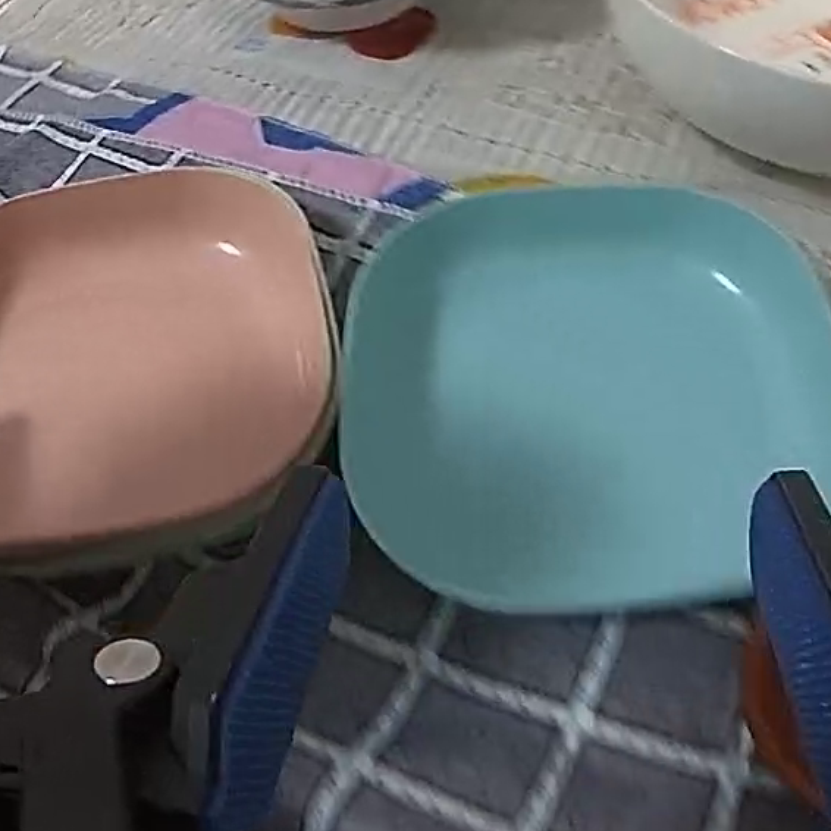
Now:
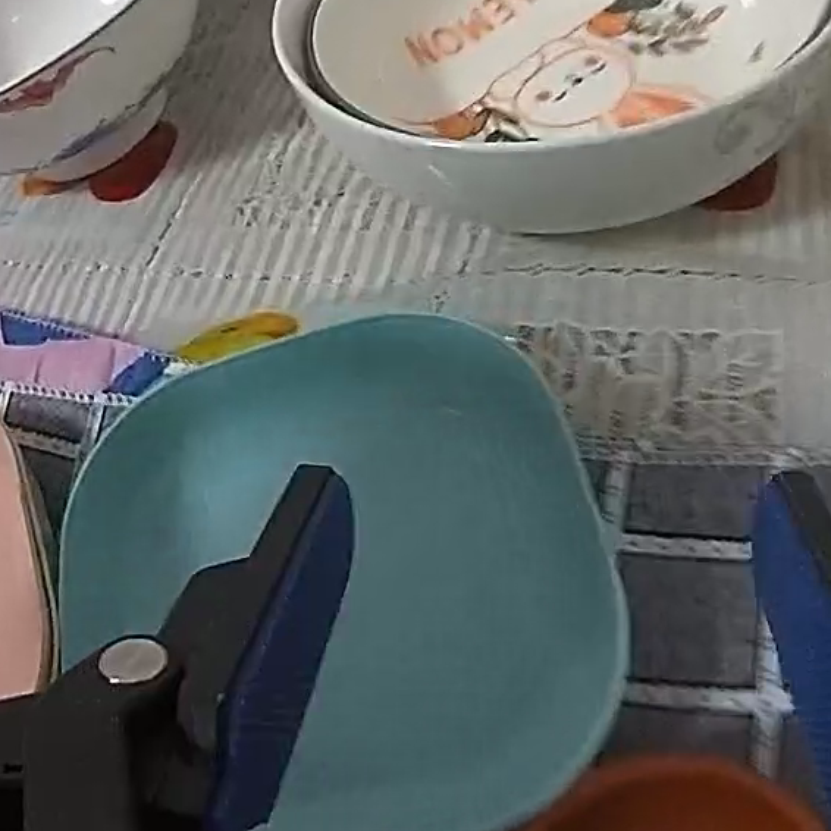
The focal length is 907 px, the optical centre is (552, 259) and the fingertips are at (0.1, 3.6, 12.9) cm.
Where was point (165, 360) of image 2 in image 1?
[441, 187]
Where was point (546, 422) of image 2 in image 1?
[808, 293]
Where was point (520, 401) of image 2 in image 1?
[784, 276]
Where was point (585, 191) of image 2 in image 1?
out of view
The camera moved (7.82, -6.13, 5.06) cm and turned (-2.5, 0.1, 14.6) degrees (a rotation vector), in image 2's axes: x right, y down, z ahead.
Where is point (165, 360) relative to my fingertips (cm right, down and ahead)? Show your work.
Match in image 1: (441, 187)
Lens distortion: too large to triangulate
Depth ≈ 27.4 cm
Right of the camera ≈ -12.6 cm
Down from the camera ≈ 3.3 cm
From the fingertips = (right, down, depth) − fingertips = (-12.6, 3.3, 27.4) − (0.1, 3.6, 12.9) = (-12.7, -0.3, 14.5) cm
If I closed now, would that point be between the fingertips? no
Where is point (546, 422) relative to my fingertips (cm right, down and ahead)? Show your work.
Match in image 1: (808, 293)
Lens distortion: small
Corrected for the turn = (808, 293) rotated by (2.5, -0.1, -14.6) degrees = (802, 188)
Parallax in x = 802 − 546 = 256 px
Pixels from centre = 802 − 552 = 250 px
Depth = (focal length × move right − pixels from centre × move ahead) / parallax = (907 × 7.82 − 250 × 5.06) / 256 = (7092.74 − 1265) / 256 = 5827.74 / 256 = 22.8 cm
Right of the camera = (x − centre x) × depth / focal length = (546 − 552) × 22.8 / 907 = -0.2 cm
Down from the camera = (y − centre y) × depth / focal length = (422 − 259) × 22.8 / 907 = 4.1 cm
From the fingertips = (right, down, depth) − fingertips = (-0.2, 4.1, 22.8) − (0.1, 3.6, 12.9) = (-0.3, 0.5, 9.9) cm
If I closed now, would that point be between the fingertips? no
